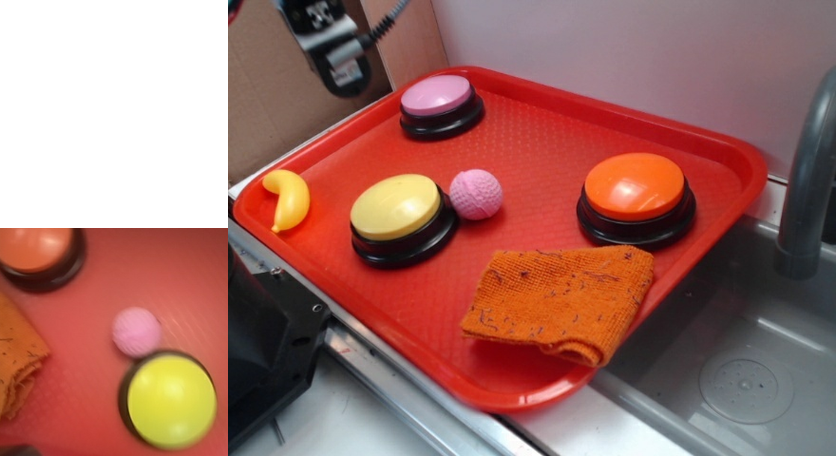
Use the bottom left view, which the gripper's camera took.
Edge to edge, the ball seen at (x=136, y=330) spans 4 cm.
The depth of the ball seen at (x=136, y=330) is 21 cm.
